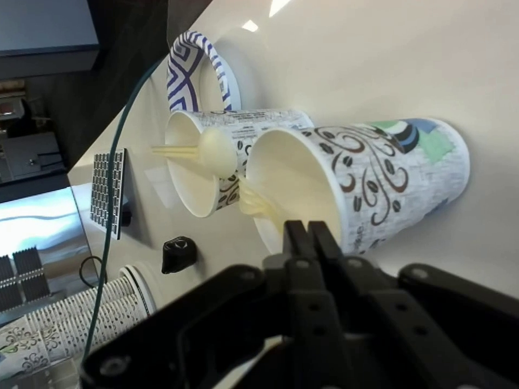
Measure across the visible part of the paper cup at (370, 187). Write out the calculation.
True size ≈ 12.3 cm
Opposite edges: (263, 195), (467, 180)
Apparent size = √((467 - 263)² + (195 - 180)²) = 205 px
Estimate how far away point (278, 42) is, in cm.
36.7
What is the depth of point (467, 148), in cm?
24.5
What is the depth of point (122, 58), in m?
3.417
